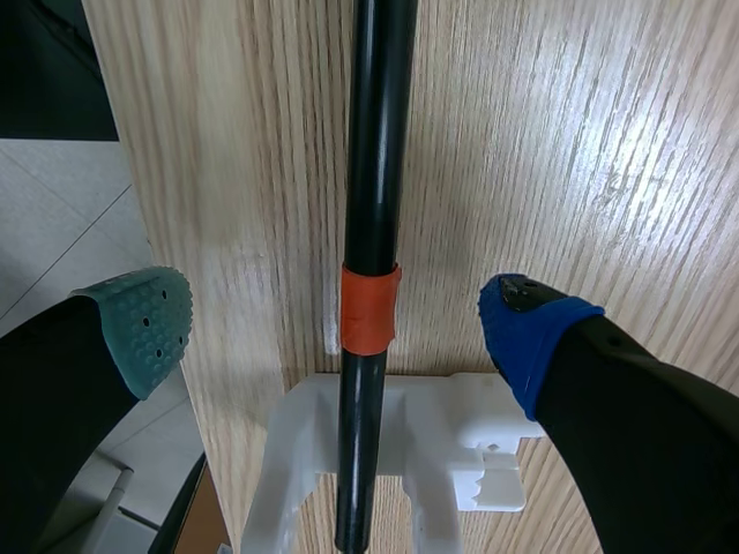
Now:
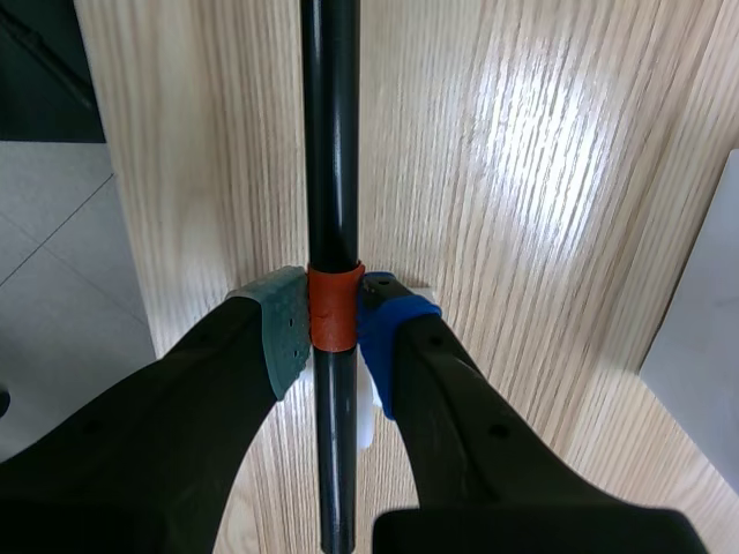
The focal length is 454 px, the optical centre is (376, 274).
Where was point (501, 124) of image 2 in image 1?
[654, 180]
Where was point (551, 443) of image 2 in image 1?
hidden
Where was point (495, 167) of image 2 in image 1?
[636, 235]
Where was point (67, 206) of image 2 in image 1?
[116, 185]
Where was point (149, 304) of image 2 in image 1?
[191, 376]
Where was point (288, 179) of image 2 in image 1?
hidden
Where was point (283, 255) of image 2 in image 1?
hidden
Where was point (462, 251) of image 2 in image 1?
hidden
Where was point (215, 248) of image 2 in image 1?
[267, 321]
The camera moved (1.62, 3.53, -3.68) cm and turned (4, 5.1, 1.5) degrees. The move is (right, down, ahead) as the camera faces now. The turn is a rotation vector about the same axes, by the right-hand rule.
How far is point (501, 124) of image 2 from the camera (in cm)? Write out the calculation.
Match in image 1: (654, 180)
Lens distortion: small
Without the rotation = (654, 180) rotated by (-4, -5.1, -1.5) degrees = (596, 210)
Disparity in x = 596 - 501 = 95 px
Pixels from centre = 596 - 376 = 220 px
Depth = (focal length * move right - pixels from centre * move ahead) / disparity = (454 * 1.62 - 220 * (-3.68)) / 95 = (735.48 - (-809.6)) / 95 = 1545.08 / 95 = 16.3 cm
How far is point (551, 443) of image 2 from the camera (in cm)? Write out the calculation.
Match in image 1: hidden, so can't triangulate
Depth ≈ 23.8 cm
